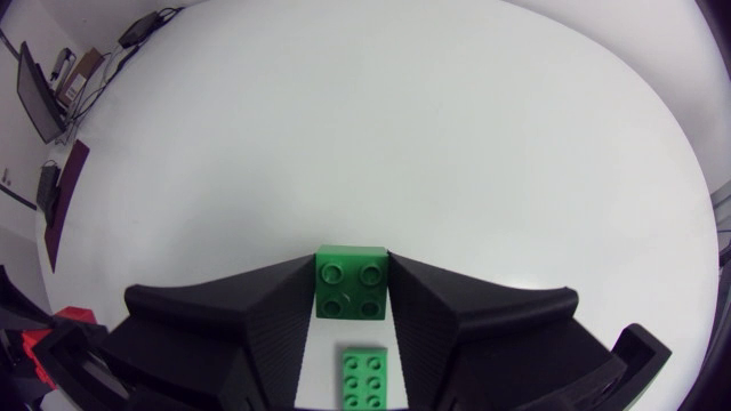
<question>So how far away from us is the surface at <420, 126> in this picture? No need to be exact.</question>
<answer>It's 24 cm away.</answer>
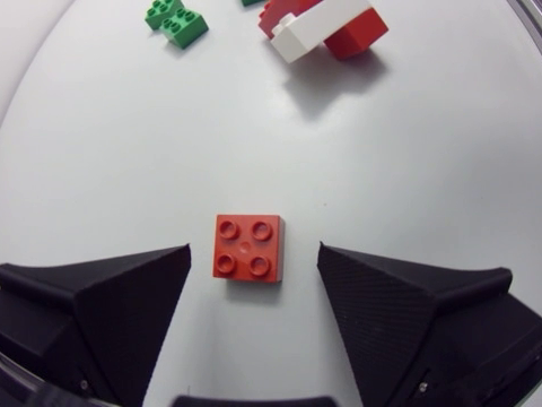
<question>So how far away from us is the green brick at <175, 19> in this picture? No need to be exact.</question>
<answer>It's 17 cm away.</answer>
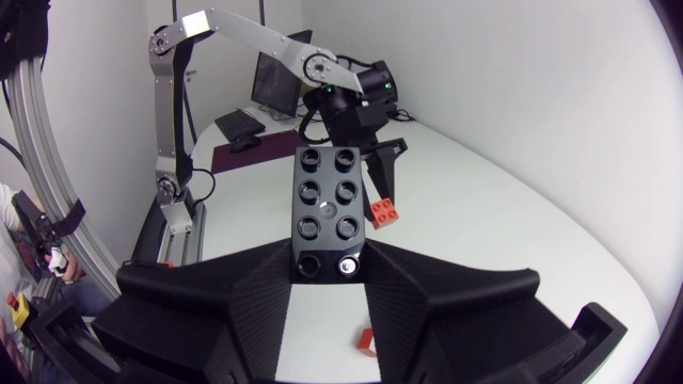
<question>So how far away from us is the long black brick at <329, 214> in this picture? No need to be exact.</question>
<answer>It's 11 cm away.</answer>
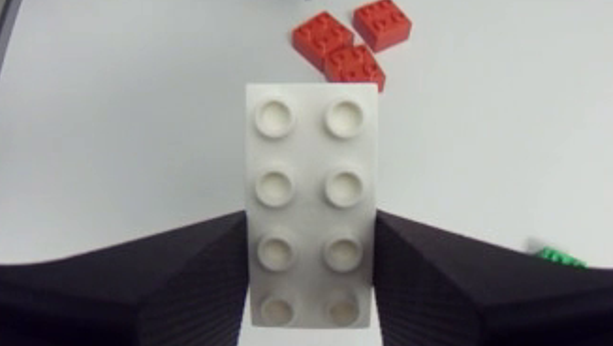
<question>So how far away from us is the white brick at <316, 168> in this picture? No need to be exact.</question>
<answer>It's 11 cm away.</answer>
